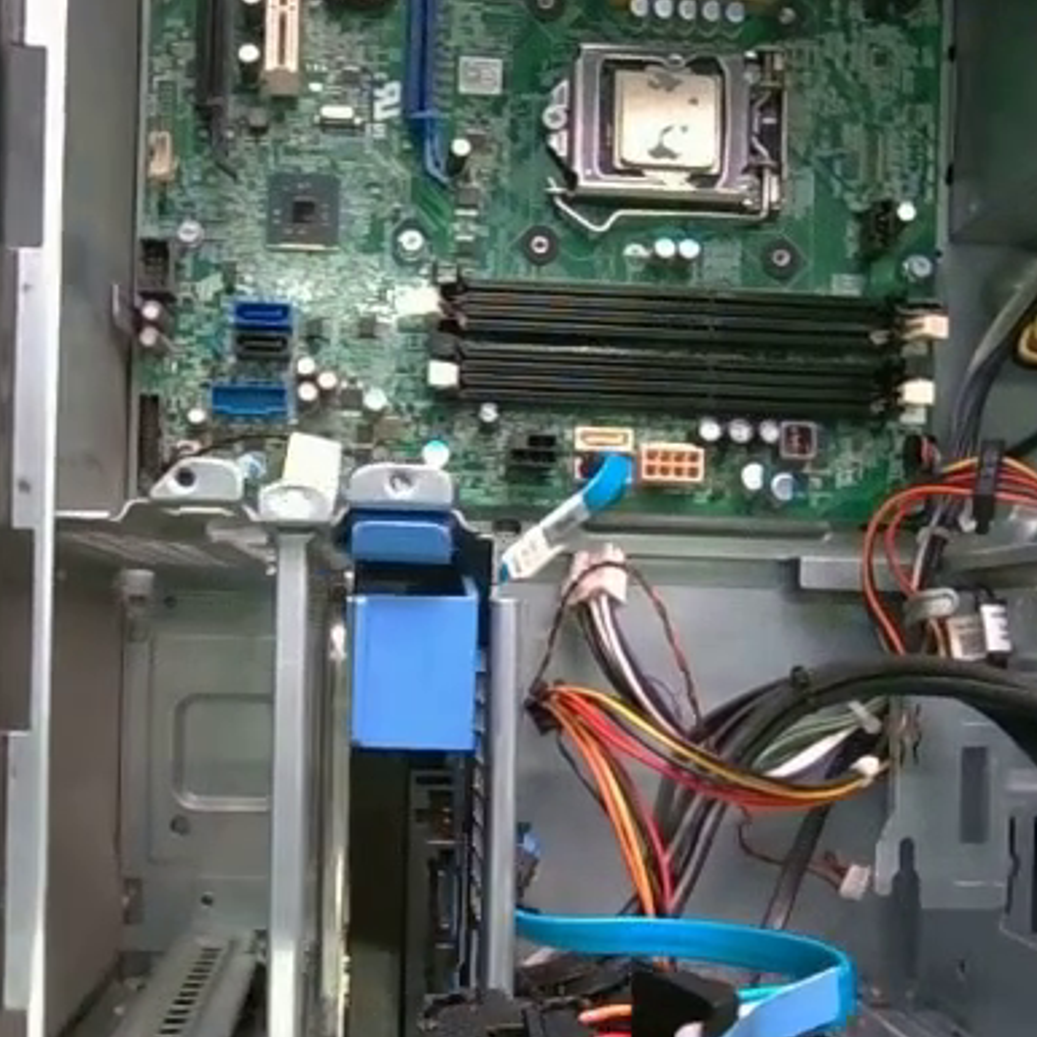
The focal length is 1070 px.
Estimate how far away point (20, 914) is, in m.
0.169
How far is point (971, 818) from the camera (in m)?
0.292
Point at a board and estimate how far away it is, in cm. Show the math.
Location: (232, 173)
Opposite edges: (157, 248), (933, 248)
Span in pixels = 933 - 157 = 776 px
Real span ~ 24.3 cm
Depth = focal length * real span / span in pixels = 1070 * 24.3 / 776 = 33.5 cm
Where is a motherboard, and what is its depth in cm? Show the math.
Location: (501, 237)
Opposite edges: (141, 253), (936, 253)
Span in pixels = 936 - 141 = 795 px
Real span ~ 24.8 cm
Depth = focal length * real span / span in pixels = 1070 * 24.8 / 795 = 33.4 cm
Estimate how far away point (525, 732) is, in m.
0.340
